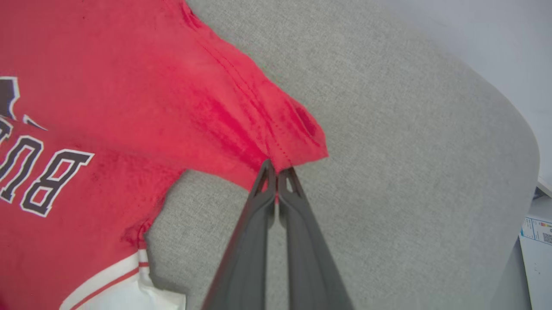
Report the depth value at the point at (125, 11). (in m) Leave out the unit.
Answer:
0.172
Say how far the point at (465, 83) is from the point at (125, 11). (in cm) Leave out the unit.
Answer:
36.9
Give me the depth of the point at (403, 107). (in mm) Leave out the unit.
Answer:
220
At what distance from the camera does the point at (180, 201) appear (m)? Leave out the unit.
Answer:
0.180
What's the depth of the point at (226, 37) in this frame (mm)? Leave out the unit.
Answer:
191
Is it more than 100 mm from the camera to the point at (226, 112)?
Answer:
yes
